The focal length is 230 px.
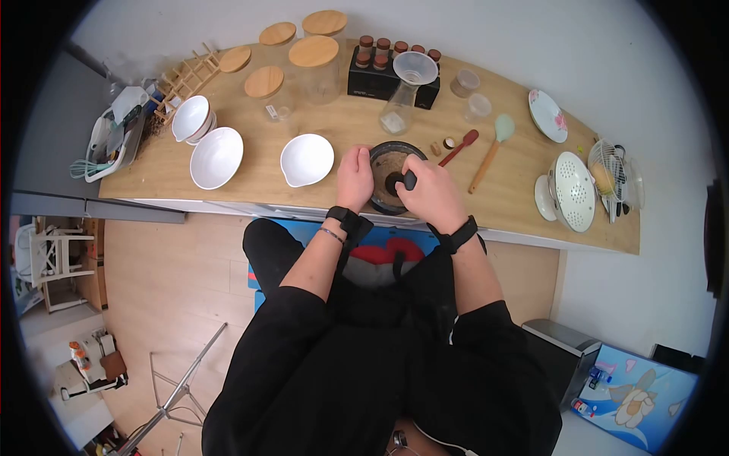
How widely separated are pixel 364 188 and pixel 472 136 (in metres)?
0.362

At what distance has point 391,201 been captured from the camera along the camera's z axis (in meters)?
0.433

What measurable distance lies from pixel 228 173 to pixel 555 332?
2221 millimetres

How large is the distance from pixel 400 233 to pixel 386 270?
527mm

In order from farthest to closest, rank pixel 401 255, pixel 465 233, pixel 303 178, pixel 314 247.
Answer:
pixel 401 255 > pixel 303 178 > pixel 314 247 > pixel 465 233

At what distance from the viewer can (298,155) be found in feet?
1.468

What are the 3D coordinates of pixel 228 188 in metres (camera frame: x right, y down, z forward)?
(-0.331, -0.121, 0.479)

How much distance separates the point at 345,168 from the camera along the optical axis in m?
0.396

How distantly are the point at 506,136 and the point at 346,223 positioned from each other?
52.9 centimetres

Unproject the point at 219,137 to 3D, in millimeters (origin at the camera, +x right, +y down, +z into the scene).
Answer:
(-338, -231, 418)

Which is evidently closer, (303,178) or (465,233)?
(465,233)

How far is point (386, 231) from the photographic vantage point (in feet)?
3.587

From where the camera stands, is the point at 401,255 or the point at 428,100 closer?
the point at 428,100

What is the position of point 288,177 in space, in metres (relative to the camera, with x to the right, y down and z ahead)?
(-0.161, -0.126, 0.448)

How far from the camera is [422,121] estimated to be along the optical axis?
0.514 metres

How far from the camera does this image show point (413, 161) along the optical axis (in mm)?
331

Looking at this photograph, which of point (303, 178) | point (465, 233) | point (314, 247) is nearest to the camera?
point (465, 233)

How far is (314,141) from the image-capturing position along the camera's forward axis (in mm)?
448

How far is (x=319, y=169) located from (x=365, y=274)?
28.2 cm

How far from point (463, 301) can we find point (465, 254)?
8.4 cm

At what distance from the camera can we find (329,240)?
14.45 inches

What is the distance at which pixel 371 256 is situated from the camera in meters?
0.653

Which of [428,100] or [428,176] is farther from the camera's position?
[428,100]
